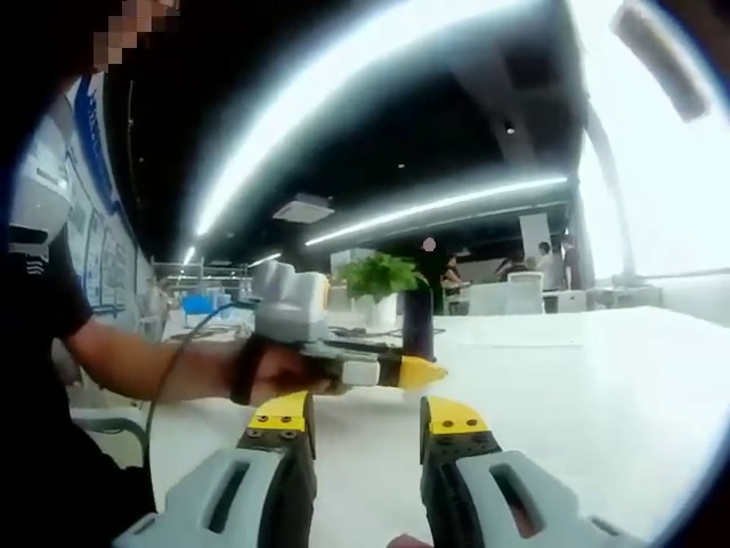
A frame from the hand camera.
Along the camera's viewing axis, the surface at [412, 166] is 310.6 centimetres out.
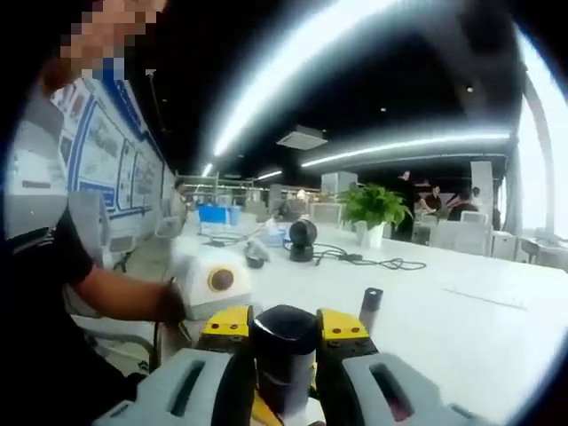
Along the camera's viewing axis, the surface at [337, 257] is 67.9 centimetres out.
